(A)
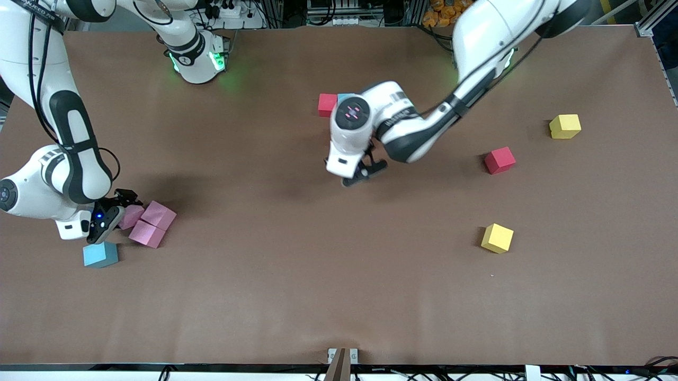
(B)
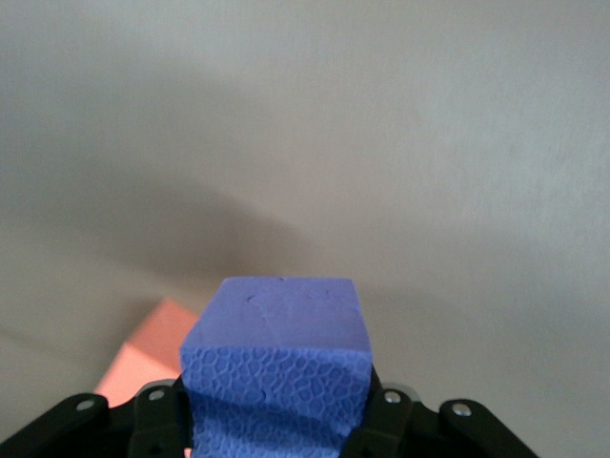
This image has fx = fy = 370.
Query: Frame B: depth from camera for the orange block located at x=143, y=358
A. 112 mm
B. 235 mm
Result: B
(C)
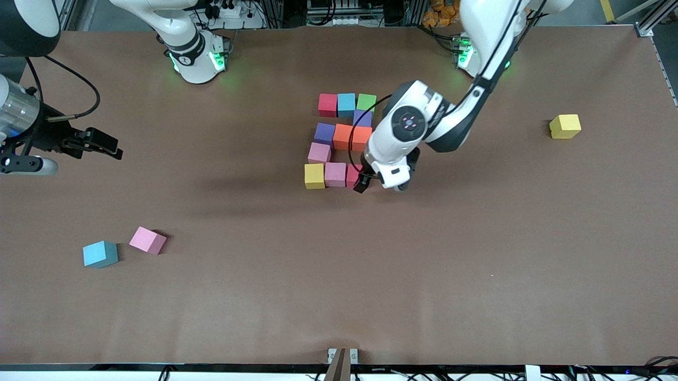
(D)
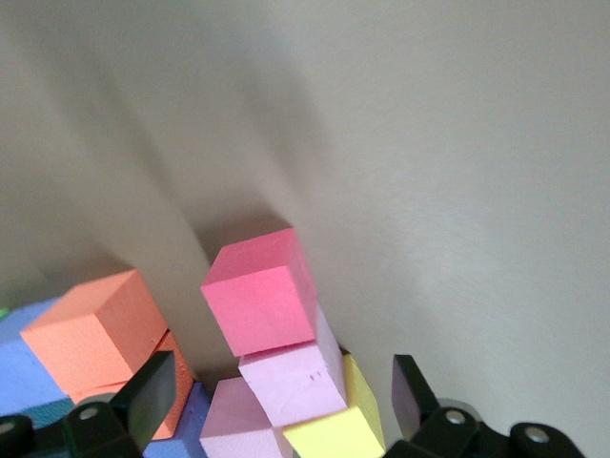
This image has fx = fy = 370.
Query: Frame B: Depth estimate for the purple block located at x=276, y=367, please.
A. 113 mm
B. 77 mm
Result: A
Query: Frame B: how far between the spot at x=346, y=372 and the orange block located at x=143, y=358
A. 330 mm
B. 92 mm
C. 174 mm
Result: C
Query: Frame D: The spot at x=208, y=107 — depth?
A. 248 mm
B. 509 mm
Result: A
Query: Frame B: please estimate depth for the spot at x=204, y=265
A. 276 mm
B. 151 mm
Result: A
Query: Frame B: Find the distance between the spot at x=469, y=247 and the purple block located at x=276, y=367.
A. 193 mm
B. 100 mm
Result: A
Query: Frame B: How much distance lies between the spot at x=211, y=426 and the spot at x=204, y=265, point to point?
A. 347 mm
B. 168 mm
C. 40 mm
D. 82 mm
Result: B
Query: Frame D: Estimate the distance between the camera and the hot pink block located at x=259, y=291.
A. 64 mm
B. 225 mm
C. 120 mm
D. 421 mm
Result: B
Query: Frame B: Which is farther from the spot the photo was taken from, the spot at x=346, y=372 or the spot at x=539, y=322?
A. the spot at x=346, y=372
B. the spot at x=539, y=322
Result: B
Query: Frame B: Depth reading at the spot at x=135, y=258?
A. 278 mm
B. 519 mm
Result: A
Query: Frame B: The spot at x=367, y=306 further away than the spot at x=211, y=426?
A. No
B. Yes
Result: B
